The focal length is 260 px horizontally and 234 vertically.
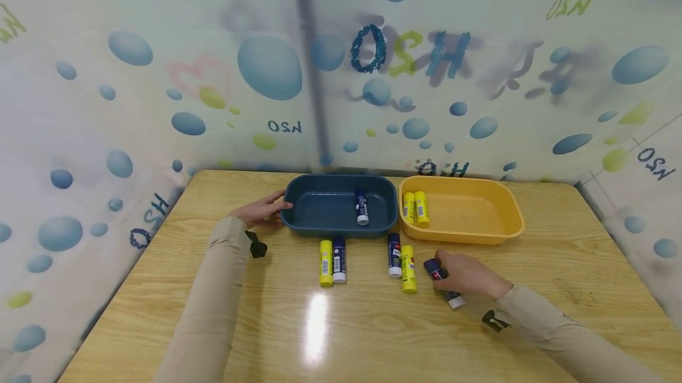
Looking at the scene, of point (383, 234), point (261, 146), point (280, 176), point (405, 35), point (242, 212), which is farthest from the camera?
point (280, 176)

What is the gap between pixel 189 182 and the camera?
2.217ft

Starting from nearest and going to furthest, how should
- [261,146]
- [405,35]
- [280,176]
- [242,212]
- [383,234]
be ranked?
1. [405,35]
2. [242,212]
3. [383,234]
4. [261,146]
5. [280,176]

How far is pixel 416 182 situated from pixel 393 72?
0.912 feet

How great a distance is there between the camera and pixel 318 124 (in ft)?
1.872

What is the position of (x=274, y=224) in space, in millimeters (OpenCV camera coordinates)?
(-153, 84, 587)

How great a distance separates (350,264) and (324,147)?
12.33 inches

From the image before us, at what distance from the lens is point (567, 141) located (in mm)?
516

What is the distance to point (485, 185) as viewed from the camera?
58.2 centimetres

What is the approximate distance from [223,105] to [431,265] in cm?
56.7

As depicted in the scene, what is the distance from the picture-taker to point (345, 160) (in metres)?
0.668

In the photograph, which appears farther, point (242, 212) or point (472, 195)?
point (472, 195)

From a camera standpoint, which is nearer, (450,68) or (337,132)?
(450,68)

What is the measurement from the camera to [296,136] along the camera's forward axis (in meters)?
0.604

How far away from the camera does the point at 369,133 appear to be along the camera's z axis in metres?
0.600

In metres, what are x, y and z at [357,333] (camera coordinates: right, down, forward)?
(0.027, 0.267, 0.431)

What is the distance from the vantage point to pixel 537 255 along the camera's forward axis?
20.32 inches

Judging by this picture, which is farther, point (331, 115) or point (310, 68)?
point (331, 115)

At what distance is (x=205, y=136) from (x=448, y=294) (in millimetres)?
650

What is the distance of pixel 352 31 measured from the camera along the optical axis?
416 mm

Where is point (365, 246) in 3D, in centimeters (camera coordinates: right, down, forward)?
(5.1, 13.0, 54.1)

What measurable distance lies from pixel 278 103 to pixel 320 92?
97 millimetres

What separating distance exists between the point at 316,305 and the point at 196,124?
0.511 m
